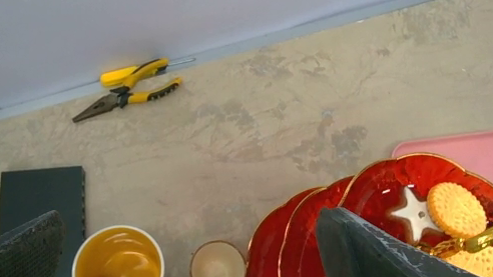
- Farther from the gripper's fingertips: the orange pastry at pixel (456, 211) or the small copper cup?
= small copper cup
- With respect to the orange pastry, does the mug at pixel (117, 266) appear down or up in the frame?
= down
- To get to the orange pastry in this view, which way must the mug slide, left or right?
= right
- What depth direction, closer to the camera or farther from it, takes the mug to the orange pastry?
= closer
